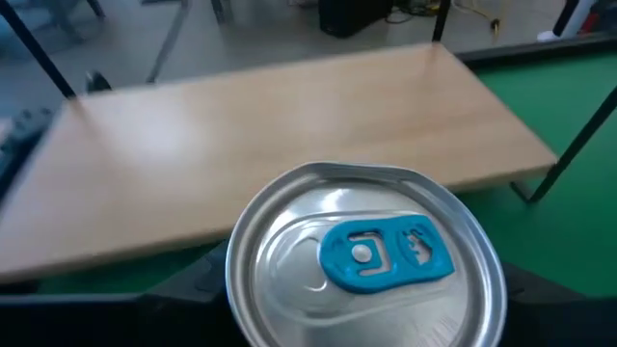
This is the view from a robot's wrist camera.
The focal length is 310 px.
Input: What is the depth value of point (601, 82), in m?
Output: ~0.363 m
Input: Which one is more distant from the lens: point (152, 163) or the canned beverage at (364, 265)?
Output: point (152, 163)
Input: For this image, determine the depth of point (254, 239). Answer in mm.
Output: ~72 mm
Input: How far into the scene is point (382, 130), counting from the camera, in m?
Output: ~0.257 m
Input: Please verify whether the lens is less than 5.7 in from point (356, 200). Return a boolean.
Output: true
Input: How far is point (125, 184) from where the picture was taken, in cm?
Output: ~23.5 cm
